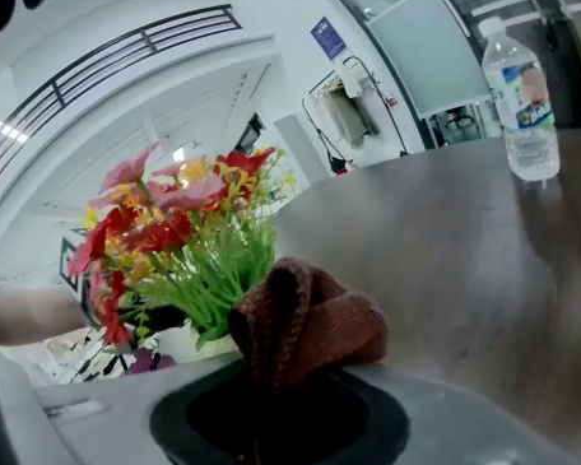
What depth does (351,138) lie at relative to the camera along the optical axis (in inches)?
71.42

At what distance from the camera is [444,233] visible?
183 mm

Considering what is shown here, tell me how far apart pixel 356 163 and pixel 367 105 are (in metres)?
0.76

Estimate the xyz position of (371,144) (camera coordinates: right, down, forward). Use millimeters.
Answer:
(933, -1028, 2083)

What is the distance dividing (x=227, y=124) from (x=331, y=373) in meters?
5.09

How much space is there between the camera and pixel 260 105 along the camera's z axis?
3.06 meters

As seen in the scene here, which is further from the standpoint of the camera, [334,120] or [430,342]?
[334,120]

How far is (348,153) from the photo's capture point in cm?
240.4

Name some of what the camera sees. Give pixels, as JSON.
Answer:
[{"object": "flower pot", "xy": [190, 343]}, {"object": "clear water bottle", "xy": [517, 105]}, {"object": "rust-brown cloth", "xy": [307, 321]}]

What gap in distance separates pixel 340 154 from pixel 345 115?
2.447ft

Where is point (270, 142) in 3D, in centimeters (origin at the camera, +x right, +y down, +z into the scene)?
(-30.6, -144.8, 295.9)

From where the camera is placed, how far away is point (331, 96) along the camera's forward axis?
5.592 ft

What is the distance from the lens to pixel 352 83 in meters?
1.63

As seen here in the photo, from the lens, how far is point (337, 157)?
2479mm

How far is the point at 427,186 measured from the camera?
289 mm

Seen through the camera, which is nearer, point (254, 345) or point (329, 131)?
point (254, 345)

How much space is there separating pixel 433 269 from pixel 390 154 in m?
2.27
